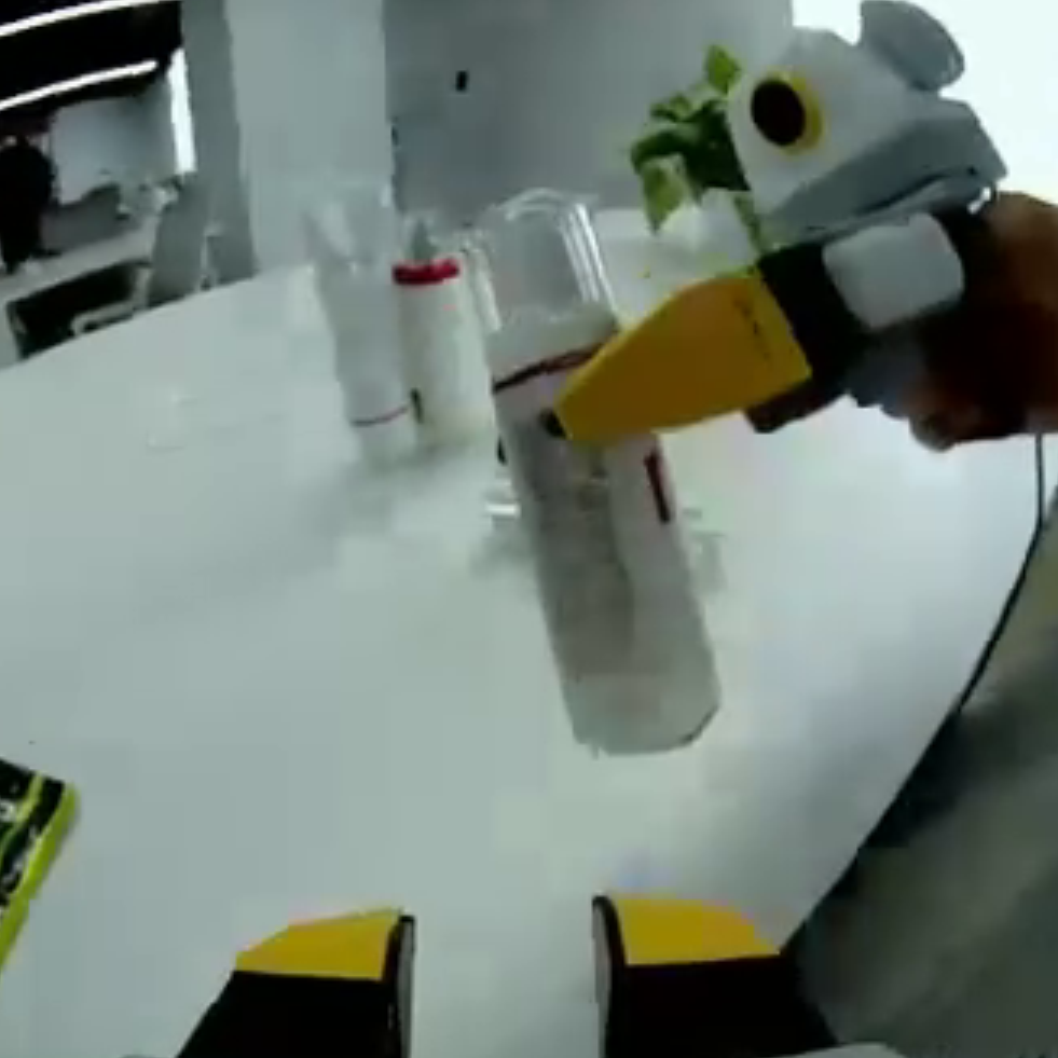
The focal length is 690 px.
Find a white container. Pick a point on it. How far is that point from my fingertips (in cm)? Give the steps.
Where the fingertips would meet: pixel (493, 854), depth ≈ 12.4 cm
White container: pixel (619, 606), depth ≈ 13.0 cm
Ahead = object depth - fingertip depth = 13.0 - 12.4 = 0.6 cm
Right of the fingertips ≈ 2.4 cm
Down from the fingertips ≈ -4.7 cm
Total distance = √(ahead² + right² + down²) = √(0.6² + 2.4² + (-4.7)²) = 5.3 cm
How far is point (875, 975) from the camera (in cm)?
17.6
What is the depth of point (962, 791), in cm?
23.4
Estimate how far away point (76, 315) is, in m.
1.979
